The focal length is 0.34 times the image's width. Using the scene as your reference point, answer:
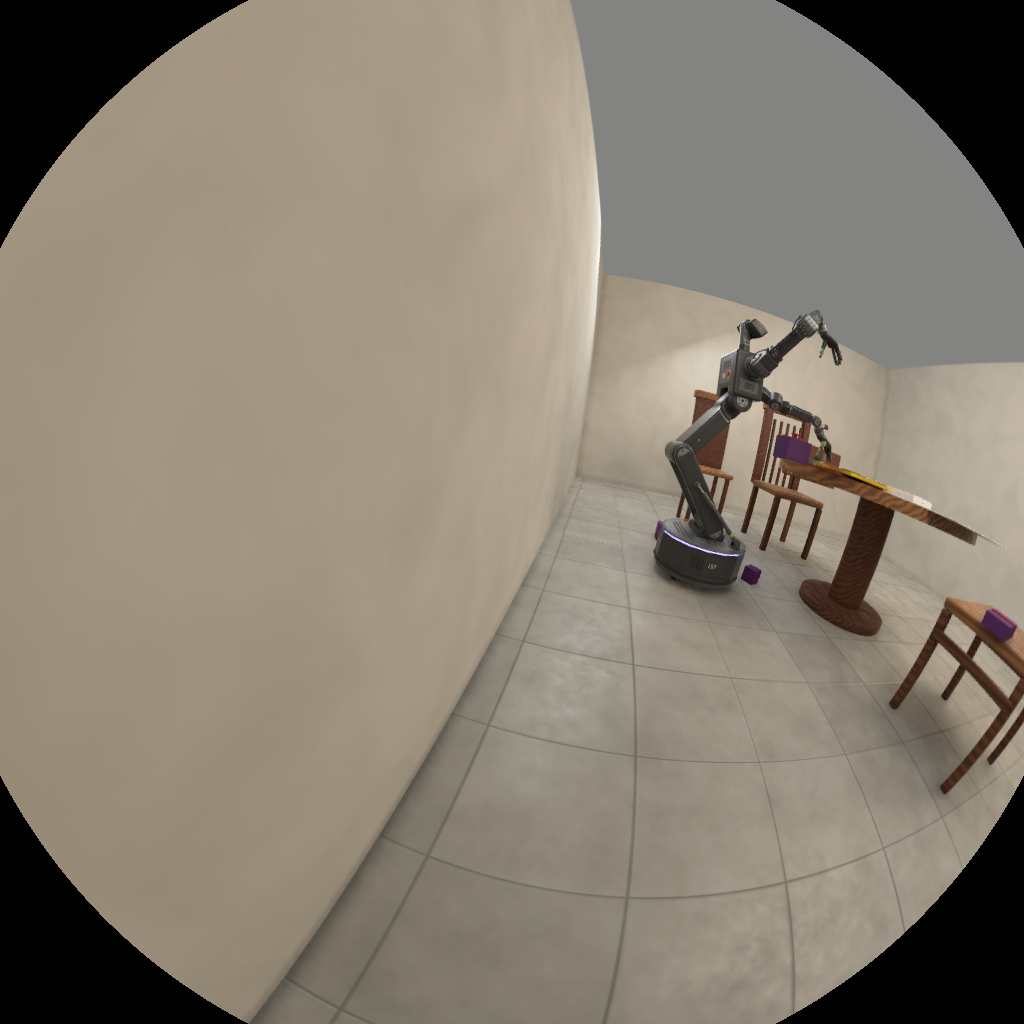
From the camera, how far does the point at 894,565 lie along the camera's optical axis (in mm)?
2392

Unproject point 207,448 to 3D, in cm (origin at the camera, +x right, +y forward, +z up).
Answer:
(-17.8, 14.5, 3.7)

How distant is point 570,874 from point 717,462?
3172 mm

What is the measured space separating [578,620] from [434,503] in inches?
37.70

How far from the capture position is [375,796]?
1.328 ft

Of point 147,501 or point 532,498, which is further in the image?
point 532,498

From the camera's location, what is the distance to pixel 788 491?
7.486ft

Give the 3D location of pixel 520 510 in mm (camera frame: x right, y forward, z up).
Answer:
(28, 1133, 5)

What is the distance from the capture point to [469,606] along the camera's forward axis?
0.763m

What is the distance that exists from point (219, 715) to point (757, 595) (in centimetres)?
215.3

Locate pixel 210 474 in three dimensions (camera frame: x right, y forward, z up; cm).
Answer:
(-18.0, 15.1, 2.2)

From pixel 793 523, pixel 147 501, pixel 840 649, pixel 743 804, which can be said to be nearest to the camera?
pixel 147 501

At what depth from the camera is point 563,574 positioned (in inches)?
64.01

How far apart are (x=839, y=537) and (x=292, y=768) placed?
224.95 inches

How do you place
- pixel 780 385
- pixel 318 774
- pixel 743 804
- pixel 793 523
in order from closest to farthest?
1. pixel 318 774
2. pixel 743 804
3. pixel 780 385
4. pixel 793 523

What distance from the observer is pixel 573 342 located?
1.680 meters

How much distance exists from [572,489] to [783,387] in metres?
3.083

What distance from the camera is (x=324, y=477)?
258 mm

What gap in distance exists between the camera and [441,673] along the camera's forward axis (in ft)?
2.128

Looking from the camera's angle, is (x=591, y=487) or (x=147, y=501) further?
(x=591, y=487)

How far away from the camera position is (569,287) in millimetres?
1243

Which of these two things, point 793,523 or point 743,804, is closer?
point 743,804

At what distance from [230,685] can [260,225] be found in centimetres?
31.2
